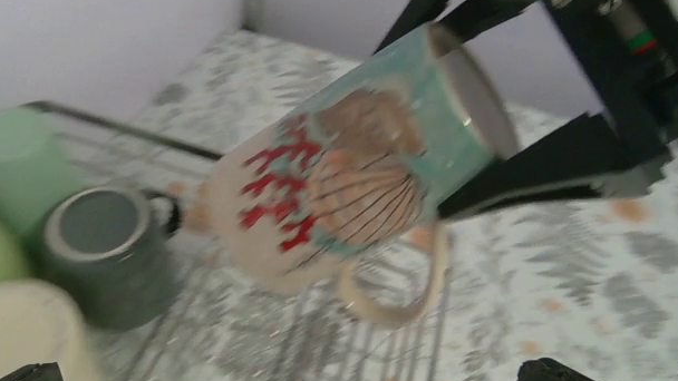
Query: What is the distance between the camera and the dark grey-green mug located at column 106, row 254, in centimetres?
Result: 33.4 centimetres
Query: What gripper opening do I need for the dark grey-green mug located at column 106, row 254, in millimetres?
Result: 93 millimetres
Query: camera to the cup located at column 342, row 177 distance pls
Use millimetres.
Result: 209 millimetres
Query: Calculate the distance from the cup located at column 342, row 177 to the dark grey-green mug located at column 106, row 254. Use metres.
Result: 0.198 metres
